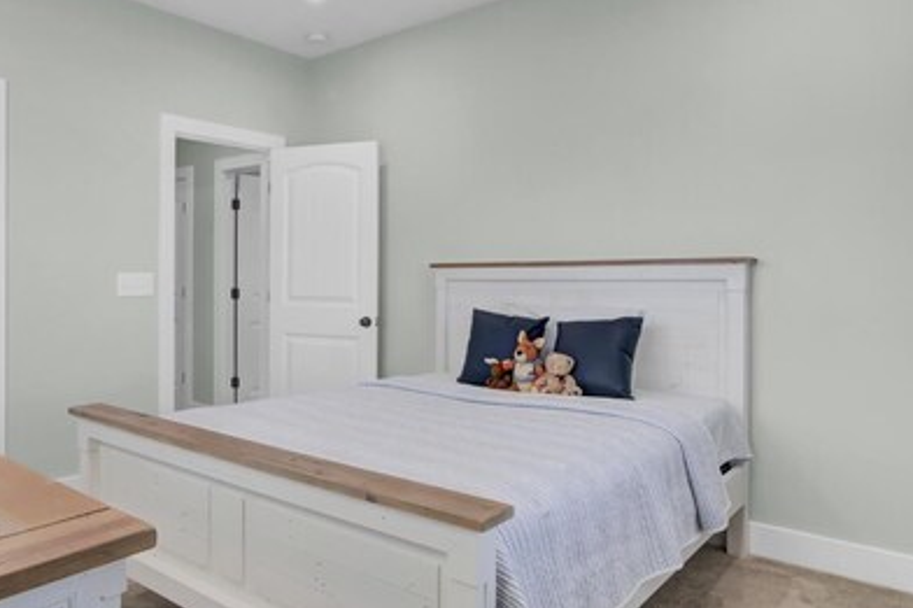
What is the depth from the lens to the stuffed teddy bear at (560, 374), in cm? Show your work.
Edge pixels: (533, 389), (581, 389)
Actual size parallel to the image plane: about 21.0 cm
Apparent size = 581 - 533 = 48 px
Focal length: about 690 px
Distance from the camera = focal length * actual size / apparent size = 690 * 21.0 / 48 = 301.9 cm
